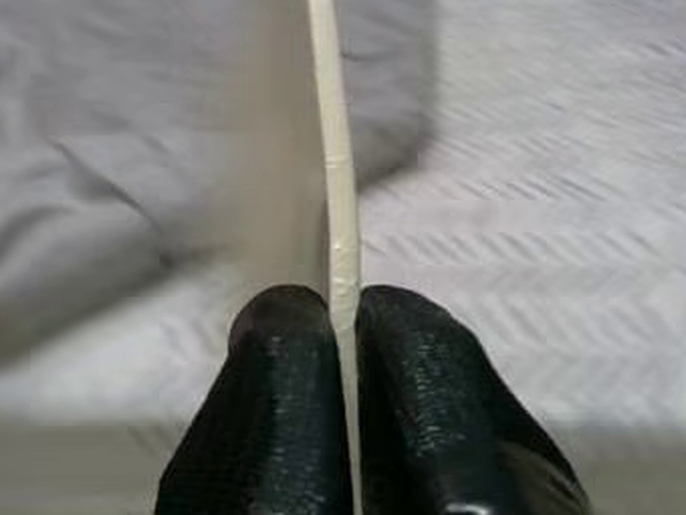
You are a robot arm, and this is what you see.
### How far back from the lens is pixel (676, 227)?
54.7 cm

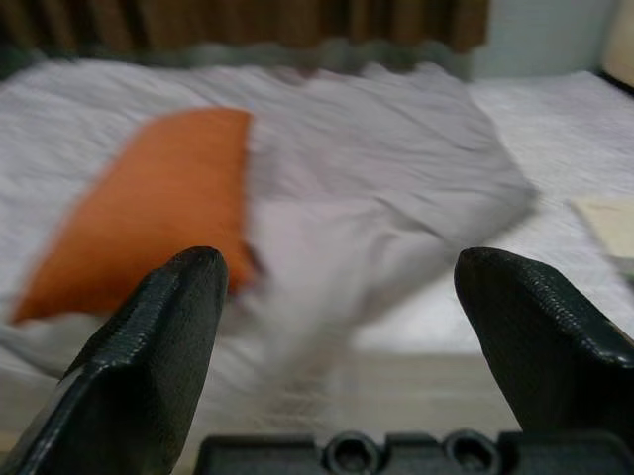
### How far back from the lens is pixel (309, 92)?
99.9 cm

